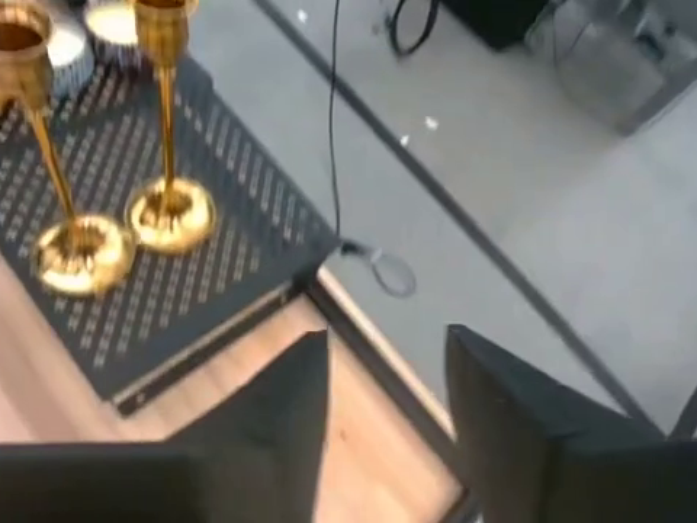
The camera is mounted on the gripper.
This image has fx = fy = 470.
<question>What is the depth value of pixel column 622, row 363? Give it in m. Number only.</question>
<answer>1.69</answer>
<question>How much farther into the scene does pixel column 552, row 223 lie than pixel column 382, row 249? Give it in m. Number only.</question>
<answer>0.30</answer>
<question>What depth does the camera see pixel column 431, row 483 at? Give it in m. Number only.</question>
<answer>0.48</answer>
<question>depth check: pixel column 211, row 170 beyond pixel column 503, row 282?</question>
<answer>no</answer>
